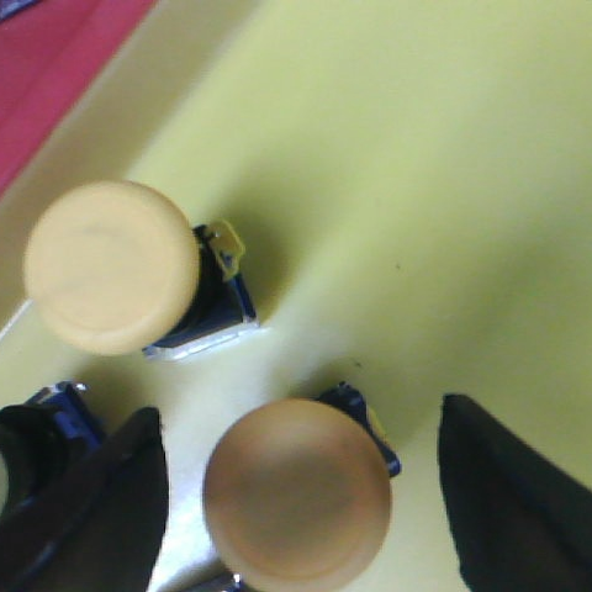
sideways alignment to the yellow tray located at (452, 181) (cm) = right 4.8
wrist-cam fingertip alignment to the yellow button located at (111, 265) (cm) = left 4.1 and up 3.0
vertical error from the gripper's centerline to the yellow tray, wrist view (cm) = up 3.3
